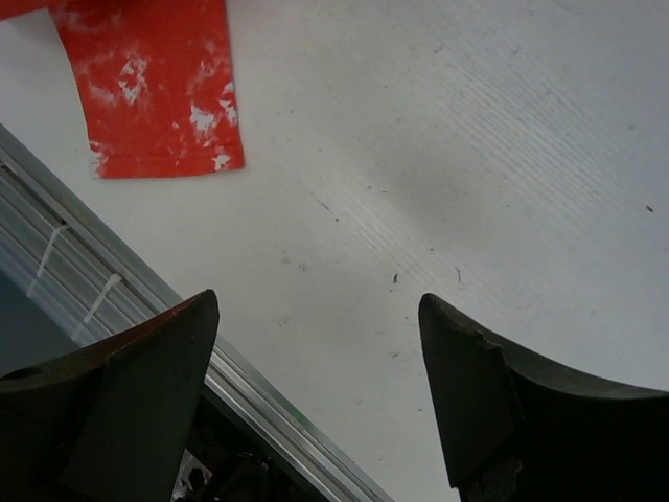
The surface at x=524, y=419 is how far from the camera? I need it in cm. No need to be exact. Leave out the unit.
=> 7
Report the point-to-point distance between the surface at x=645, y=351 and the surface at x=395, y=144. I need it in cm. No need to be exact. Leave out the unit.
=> 22
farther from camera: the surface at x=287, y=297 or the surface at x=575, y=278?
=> surface at x=287, y=297
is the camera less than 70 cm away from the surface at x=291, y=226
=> yep
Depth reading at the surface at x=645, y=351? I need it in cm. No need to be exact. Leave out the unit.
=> 27
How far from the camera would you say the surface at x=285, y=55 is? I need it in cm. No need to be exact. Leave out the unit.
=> 29
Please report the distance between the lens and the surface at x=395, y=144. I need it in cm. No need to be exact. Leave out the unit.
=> 28
